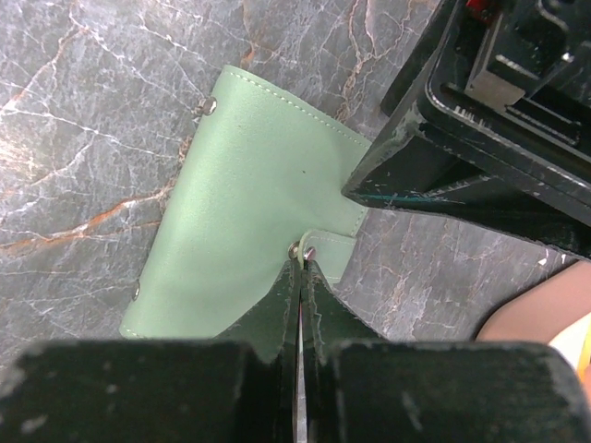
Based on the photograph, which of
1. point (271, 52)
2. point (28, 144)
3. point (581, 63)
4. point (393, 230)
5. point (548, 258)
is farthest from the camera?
point (548, 258)

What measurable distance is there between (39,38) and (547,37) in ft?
0.444

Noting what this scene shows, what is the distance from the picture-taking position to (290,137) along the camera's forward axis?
0.156m

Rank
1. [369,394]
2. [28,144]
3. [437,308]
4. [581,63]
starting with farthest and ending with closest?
[437,308] → [28,144] → [581,63] → [369,394]

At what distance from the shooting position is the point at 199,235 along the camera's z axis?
0.151 metres

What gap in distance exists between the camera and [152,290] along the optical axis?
15.1 cm

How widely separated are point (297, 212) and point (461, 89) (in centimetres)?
9.4

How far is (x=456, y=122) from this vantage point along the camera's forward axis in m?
0.077

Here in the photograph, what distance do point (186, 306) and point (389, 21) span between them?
14.7cm

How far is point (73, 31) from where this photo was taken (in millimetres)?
125

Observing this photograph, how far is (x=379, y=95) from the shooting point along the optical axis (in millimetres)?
180

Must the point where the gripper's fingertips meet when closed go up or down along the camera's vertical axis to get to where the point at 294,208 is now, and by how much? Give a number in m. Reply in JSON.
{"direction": "up", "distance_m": 0.023}

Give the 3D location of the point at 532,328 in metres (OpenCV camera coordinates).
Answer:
(0.139, 0.062, 0.228)

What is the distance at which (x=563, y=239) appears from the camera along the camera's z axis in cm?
10.8

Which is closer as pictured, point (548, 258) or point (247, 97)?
point (247, 97)

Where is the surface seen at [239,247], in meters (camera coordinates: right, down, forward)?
(-0.022, 0.010, 0.157)

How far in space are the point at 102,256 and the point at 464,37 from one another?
0.436 feet

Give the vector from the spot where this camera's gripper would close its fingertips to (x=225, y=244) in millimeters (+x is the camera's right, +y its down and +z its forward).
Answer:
(-29, -9, 5)

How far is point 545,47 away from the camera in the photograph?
0.068m

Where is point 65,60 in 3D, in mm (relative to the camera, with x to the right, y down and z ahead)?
(-72, -51, 126)

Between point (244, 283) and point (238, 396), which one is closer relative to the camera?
point (238, 396)

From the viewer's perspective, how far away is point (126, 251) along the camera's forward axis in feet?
0.488

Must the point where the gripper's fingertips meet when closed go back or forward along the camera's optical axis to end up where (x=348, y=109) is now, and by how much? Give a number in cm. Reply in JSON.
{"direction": "forward", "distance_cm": 2.5}

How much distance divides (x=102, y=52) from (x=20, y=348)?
0.106 metres

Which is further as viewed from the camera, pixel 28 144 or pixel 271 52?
pixel 271 52

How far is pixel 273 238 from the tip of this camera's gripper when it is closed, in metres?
0.020
